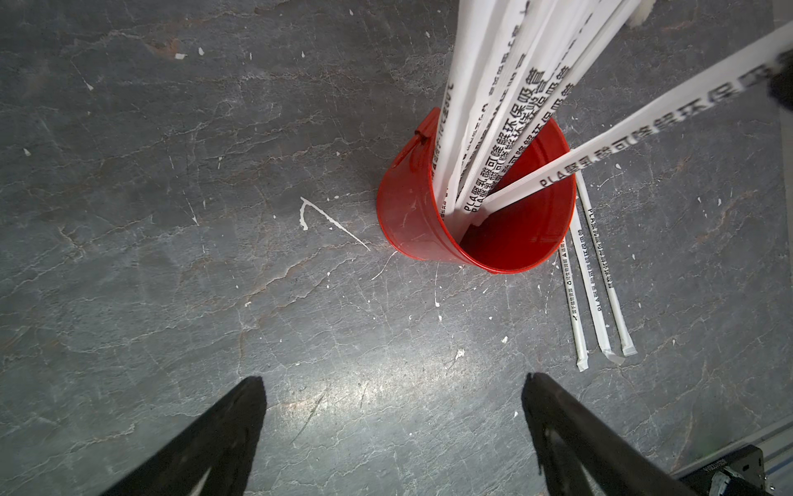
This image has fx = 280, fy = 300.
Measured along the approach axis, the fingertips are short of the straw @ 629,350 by 7.0 inches.
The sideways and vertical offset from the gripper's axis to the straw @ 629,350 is 11.0 inches to the right and 6.9 inches down.
